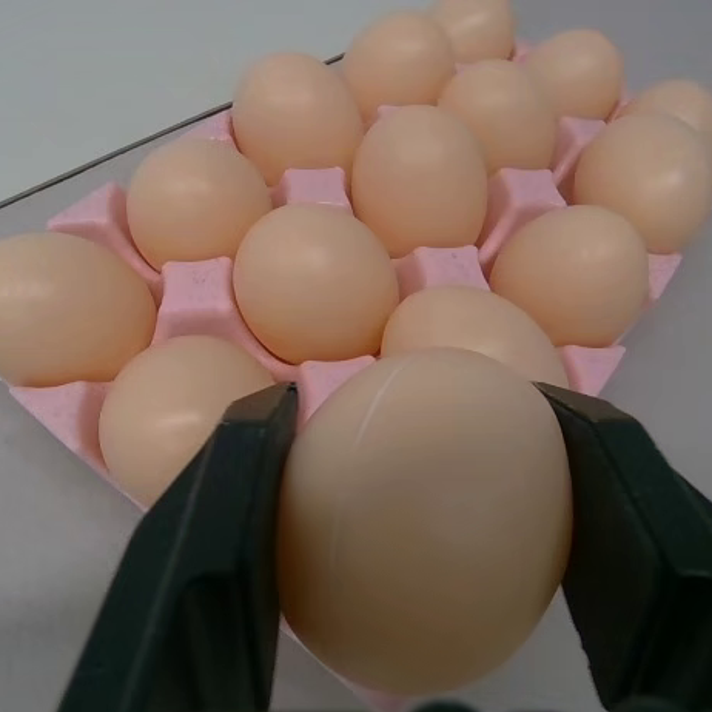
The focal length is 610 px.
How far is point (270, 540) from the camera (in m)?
0.07
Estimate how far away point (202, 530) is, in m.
0.06
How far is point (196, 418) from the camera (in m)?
0.12
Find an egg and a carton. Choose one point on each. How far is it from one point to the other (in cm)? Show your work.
Egg: pixel (423, 517), depth ≈ 7.4 cm
Carton: pixel (199, 287), depth ≈ 14.2 cm
Difference across the image ≈ 5.8 cm
Depth difference = 14.2 − 7.4 = 6.8 cm
Straight-line distance = √(difference across the image² + depth difference²) = √(5.8² + 6.8²) = 8.9 cm
